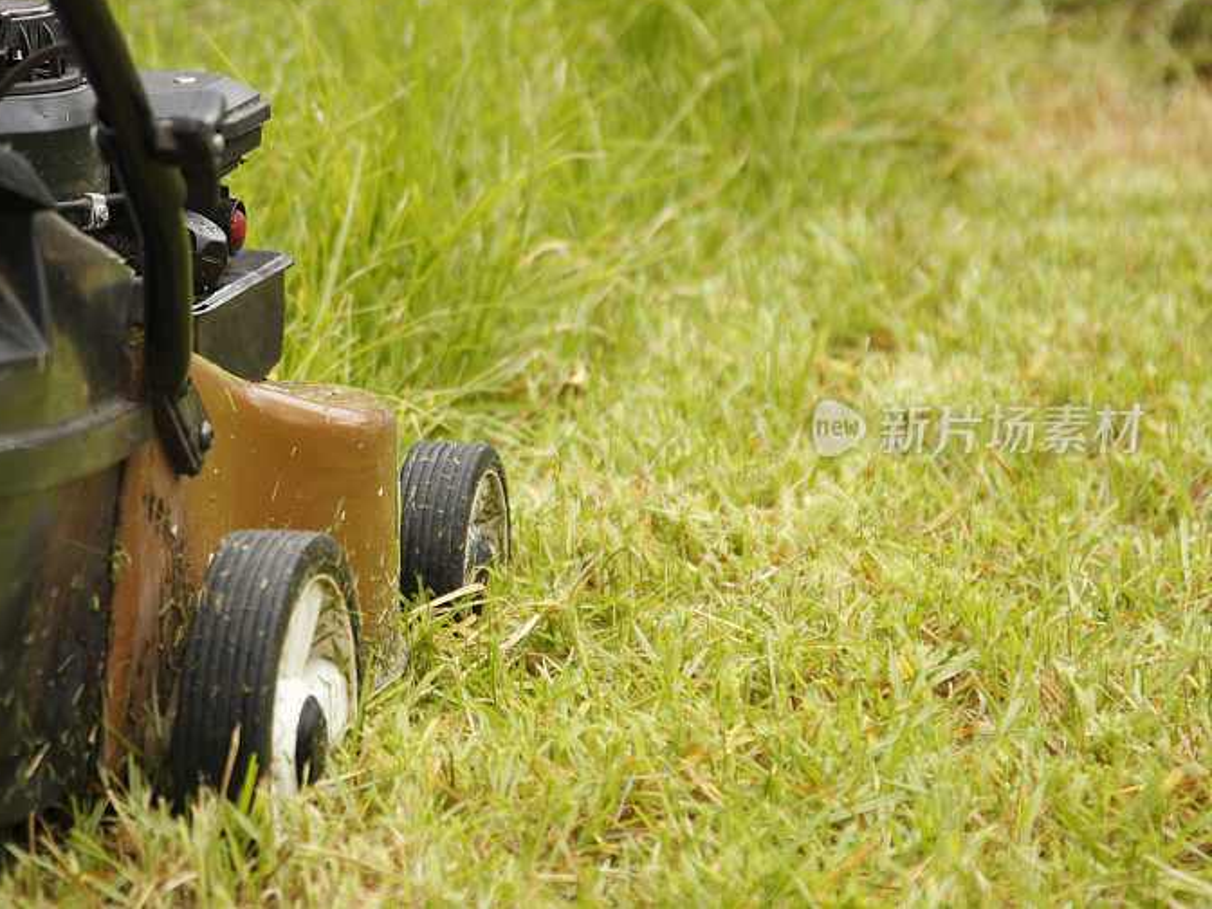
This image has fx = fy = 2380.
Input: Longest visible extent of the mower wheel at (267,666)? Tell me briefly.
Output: It comes to about 19 centimeters.
